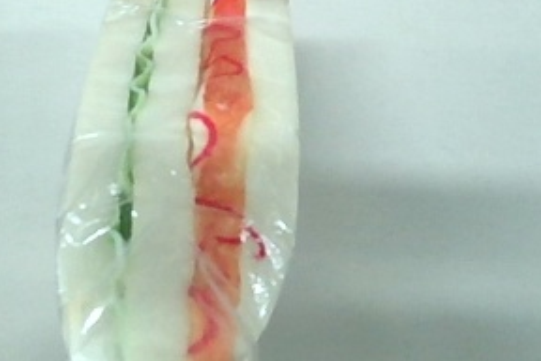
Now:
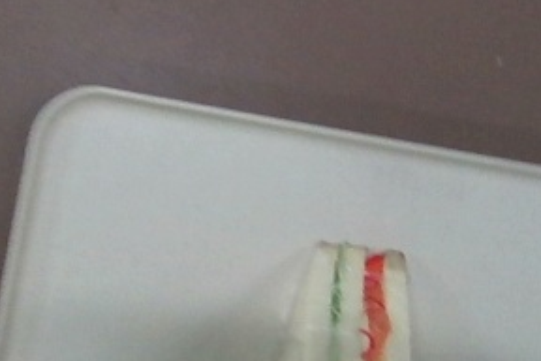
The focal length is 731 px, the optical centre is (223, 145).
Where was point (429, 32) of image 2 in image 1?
out of view
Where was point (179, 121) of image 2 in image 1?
out of view
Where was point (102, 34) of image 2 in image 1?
out of view
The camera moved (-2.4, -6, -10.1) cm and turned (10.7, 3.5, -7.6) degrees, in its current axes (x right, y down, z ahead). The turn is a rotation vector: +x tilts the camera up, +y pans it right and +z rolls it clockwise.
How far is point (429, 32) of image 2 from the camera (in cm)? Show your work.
Same point in image 1: out of view, so can't triangulate
Depth by eye: about 39.4 cm
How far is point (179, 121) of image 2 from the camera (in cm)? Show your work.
Same point in image 1: out of view, so can't triangulate
Depth by eye: about 38.9 cm
